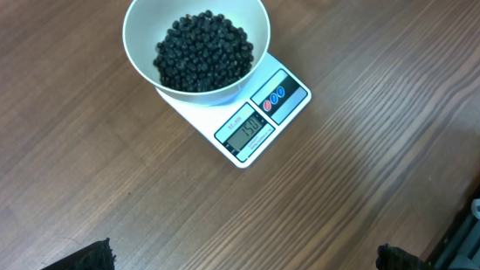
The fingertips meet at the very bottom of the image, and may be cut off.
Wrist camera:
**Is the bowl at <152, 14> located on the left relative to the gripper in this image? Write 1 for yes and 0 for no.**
1

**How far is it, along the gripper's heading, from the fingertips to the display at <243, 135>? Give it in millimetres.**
285 millimetres

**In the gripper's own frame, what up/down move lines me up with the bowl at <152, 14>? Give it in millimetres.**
up: 78 millimetres

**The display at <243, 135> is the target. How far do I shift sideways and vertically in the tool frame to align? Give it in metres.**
left: 0.010 metres and down: 0.068 metres

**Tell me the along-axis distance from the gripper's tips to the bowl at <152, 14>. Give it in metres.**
0.320 metres

